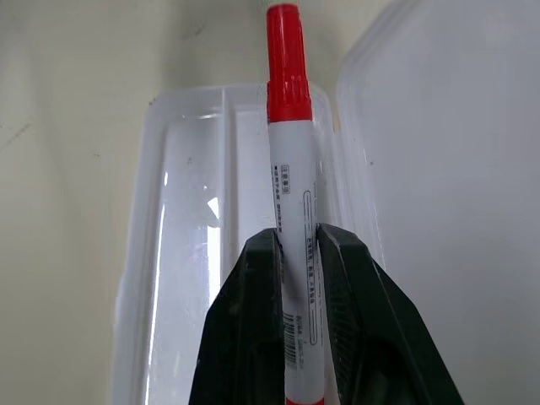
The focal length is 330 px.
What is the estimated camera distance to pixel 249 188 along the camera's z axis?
0.171 m

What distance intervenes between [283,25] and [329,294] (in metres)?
0.073

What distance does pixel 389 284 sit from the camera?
0.069 meters

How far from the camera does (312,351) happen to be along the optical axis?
0.097 m

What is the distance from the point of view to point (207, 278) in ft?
0.504

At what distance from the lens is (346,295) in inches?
2.71

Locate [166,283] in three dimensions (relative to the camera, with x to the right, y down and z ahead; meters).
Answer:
(-0.046, 0.038, 0.154)

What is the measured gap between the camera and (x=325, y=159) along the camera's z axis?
0.574 feet

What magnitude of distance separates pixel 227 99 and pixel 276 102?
0.112 m

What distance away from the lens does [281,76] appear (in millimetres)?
92

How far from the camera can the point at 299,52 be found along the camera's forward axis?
9.3 centimetres

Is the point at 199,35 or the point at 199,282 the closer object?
the point at 199,282

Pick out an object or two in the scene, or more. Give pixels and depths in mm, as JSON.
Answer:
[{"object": "red marker", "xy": [293, 210], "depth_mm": 94}]

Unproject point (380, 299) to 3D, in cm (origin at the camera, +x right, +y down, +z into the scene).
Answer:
(2.3, 1.9, 6.5)

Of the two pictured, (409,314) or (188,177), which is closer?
(409,314)

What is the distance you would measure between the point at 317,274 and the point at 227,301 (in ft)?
0.122

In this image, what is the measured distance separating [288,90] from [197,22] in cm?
17.3

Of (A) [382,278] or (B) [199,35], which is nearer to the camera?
(A) [382,278]
